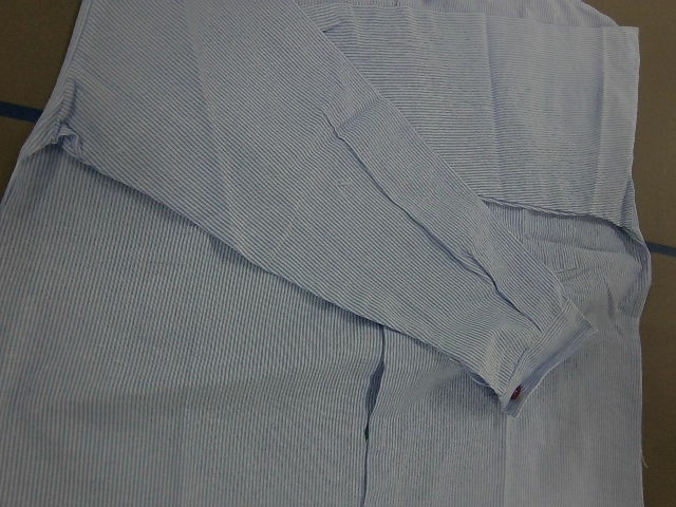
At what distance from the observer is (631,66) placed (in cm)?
51.3

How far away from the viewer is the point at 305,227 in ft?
1.23

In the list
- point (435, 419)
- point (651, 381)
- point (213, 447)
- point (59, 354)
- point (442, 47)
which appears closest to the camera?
point (59, 354)

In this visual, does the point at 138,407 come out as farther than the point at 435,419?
No

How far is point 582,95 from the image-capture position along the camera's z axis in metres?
0.49

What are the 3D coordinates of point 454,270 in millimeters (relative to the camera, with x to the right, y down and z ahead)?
(97, 12, 411)

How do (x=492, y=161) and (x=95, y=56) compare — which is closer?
(x=95, y=56)

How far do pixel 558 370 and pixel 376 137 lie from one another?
265 millimetres

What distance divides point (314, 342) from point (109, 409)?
0.14 m

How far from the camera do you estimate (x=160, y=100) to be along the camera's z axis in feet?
1.15

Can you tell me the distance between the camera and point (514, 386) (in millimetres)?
406

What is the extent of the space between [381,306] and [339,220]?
0.247ft

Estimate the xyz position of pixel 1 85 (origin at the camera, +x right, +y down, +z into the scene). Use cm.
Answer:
(-22.2, -11.3, 32.2)

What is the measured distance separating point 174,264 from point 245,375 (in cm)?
9.2

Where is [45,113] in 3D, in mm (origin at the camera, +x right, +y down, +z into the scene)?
(-193, -94, 324)

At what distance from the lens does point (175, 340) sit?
1.100 feet

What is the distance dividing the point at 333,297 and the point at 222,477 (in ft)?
0.48

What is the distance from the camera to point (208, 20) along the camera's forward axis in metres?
0.37

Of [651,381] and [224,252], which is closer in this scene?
[224,252]

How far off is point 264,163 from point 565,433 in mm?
350

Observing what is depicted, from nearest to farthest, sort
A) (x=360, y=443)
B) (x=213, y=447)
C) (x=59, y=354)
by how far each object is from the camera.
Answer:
(x=59, y=354), (x=213, y=447), (x=360, y=443)

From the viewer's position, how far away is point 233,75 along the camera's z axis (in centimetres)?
37.2

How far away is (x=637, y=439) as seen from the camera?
0.46 m
